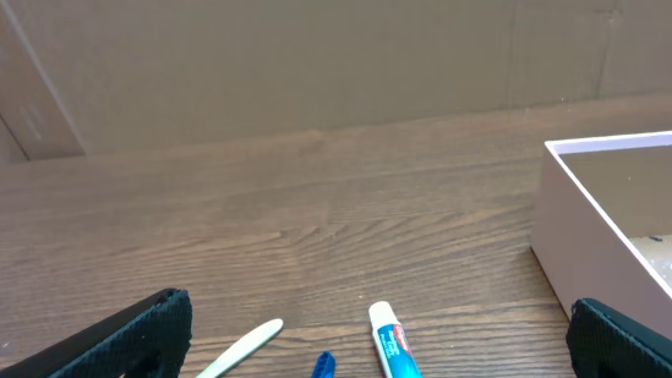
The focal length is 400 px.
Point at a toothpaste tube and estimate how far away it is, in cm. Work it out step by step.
Position in the image: (399, 367)
Opposite edges: (380, 355), (408, 343)
Apparent span = √((408 - 380)² + (355 - 343)²) = 30 px
Real span ≈ 1.9 cm
Distance from the camera = focal length × real span / apparent span = 400 × 1.9 / 30 = 25.3 cm
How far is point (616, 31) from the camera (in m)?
0.569
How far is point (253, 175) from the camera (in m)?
0.508
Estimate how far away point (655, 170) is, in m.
0.309
